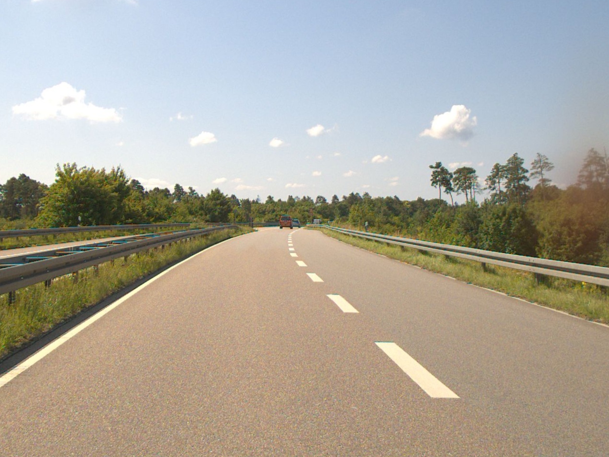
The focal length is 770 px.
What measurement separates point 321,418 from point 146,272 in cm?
1460

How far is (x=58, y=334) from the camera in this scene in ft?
32.6

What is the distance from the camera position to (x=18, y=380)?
23.3 ft

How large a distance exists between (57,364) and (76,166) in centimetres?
5650

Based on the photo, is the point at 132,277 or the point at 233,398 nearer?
the point at 233,398

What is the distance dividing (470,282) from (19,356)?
13.5 m

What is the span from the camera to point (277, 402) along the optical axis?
653cm

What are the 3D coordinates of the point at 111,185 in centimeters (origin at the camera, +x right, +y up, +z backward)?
(-1588, 337, -6261)

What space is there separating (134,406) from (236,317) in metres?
5.60

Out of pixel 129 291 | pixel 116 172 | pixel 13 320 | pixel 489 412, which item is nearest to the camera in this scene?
pixel 489 412

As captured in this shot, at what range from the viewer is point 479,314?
1322 centimetres

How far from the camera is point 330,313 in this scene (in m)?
12.6

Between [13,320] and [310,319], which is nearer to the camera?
[13,320]

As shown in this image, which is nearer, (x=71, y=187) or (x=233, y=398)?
(x=233, y=398)

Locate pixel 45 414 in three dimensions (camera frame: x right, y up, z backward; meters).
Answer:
(-2.00, -1.37, -5.89)

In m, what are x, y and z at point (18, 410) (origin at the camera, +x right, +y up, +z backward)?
(-2.24, -1.36, -5.97)

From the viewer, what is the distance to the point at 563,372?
8.18 metres

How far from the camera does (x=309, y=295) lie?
1550cm

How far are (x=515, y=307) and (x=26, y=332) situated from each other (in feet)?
28.5

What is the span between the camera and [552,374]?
8012 mm

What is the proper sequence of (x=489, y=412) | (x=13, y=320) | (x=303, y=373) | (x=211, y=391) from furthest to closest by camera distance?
(x=13, y=320), (x=303, y=373), (x=211, y=391), (x=489, y=412)

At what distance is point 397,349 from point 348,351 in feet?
2.06

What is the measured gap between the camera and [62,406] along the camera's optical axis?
6.10 meters
